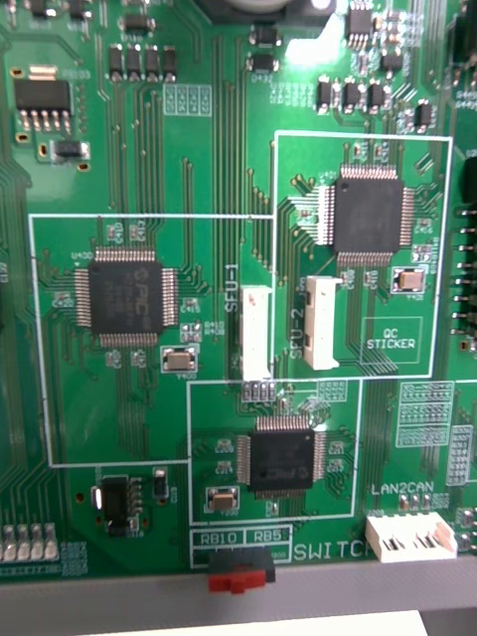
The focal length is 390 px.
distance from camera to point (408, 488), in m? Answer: Depth: 0.063 meters.
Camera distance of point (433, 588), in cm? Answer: Maybe 6.7 centimeters.
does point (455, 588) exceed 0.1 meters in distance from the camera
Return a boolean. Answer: false
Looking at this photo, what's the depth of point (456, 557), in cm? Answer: Around 6.7 centimeters.
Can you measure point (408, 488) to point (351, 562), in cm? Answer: They're about 1.6 centimeters apart.
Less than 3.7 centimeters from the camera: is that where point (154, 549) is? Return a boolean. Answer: false
